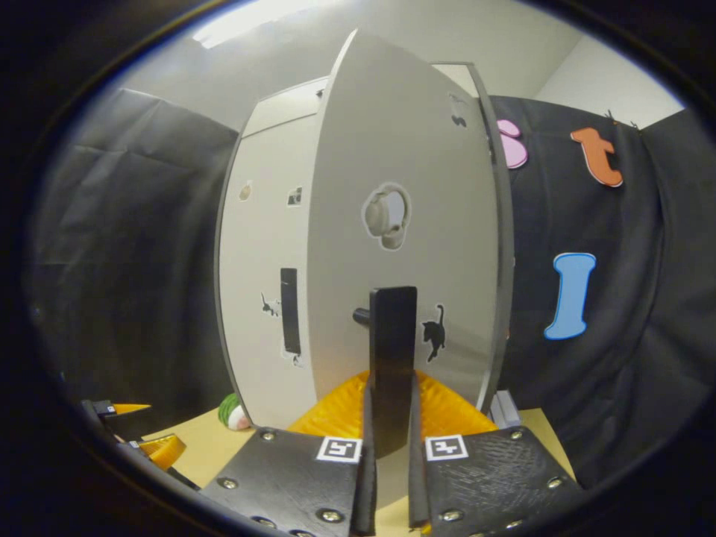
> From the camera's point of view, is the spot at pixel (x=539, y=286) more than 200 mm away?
Yes.
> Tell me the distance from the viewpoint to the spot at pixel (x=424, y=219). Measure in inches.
6 in.
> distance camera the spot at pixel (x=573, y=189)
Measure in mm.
424 mm.
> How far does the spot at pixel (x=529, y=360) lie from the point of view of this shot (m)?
0.52 m.
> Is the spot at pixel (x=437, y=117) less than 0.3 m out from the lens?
Yes.
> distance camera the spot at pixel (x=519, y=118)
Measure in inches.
19 in.
